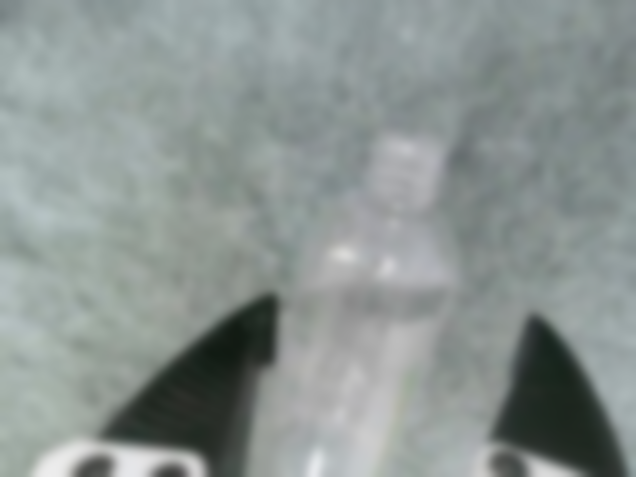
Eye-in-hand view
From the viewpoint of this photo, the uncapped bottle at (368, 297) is 0.14 meters away.
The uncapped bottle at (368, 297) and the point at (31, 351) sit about 0.12 meters from each other.
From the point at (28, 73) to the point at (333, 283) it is 0.11 meters.
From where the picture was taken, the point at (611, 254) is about 0.15 meters away.
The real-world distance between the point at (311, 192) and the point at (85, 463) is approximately 0.09 meters.
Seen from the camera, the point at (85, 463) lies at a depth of 0.07 meters.
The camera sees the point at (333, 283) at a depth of 0.14 meters.
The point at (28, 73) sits 0.13 meters from the camera.
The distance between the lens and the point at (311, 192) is 0.14 meters.
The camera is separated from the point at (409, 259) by 0.13 meters.
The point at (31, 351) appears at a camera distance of 0.16 meters.
